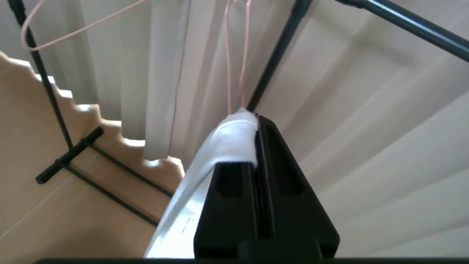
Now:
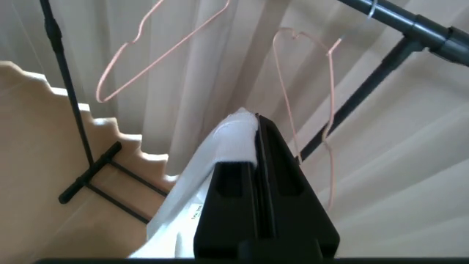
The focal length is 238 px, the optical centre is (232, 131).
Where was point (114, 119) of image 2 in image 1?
[97, 105]
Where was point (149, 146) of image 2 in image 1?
[129, 131]
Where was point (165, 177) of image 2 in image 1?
[145, 161]
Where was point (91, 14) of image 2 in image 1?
out of view
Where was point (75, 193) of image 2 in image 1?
[54, 174]
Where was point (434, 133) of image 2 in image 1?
[385, 104]
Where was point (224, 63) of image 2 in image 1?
[188, 41]
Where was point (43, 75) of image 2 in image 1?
[28, 62]
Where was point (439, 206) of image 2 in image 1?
[398, 182]
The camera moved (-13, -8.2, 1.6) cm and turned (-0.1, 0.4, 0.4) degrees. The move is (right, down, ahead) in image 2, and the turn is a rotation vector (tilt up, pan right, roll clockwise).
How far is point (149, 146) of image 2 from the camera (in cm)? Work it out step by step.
Same point in image 1: (129, 131)
Lens distortion: small
Corrected for the turn = (129, 131) rotated by (0.1, -0.4, -0.4) degrees = (127, 131)
Parallax in x = 127 − 149 = -22 px
Pixels from centre = 127 − 232 = -105 px
Depth = (focal length × move right − pixels from centre × move ahead) / parallax = (238 × (-13) − (-105) × 1.6) / (-22) = (-3094 − (-168)) / (-22) = -2926 / (-22) = 133.0 cm
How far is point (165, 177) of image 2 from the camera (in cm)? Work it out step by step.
Same point in image 1: (145, 161)
Lens distortion: small
Corrected for the turn = (145, 161) rotated by (0.1, -0.4, -0.4) degrees = (143, 161)
Parallax in x = 143 − 165 = -22 px
Pixels from centre = 143 − 232 = -89 px
Depth = (focal length × move right − pixels from centre × move ahead) / parallax = (238 × (-13) − (-89) × 1.6) / (-22) = (-3094 − (-142.4)) / (-22) = -2951.6 / (-22) = 134.2 cm
